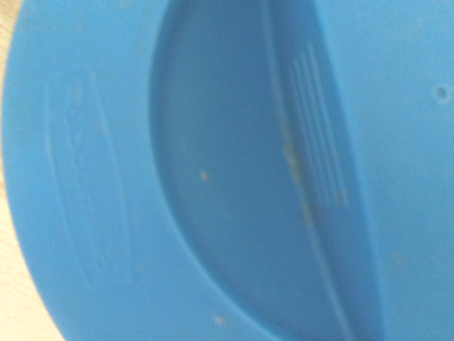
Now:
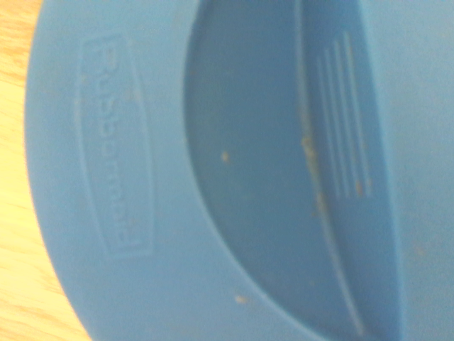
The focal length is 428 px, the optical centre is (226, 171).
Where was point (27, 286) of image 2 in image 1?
out of view
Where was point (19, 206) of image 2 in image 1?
out of view
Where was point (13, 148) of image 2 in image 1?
out of view
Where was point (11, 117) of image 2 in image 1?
out of view
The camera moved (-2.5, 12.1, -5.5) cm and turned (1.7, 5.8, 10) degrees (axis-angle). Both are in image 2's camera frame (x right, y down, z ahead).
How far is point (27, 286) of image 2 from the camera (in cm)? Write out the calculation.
Match in image 1: out of view, so can't triangulate
Estimated depth ~ 31.7 cm
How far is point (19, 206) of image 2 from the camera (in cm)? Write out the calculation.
Match in image 1: out of view, so can't triangulate
Estimated depth ~ 32.3 cm
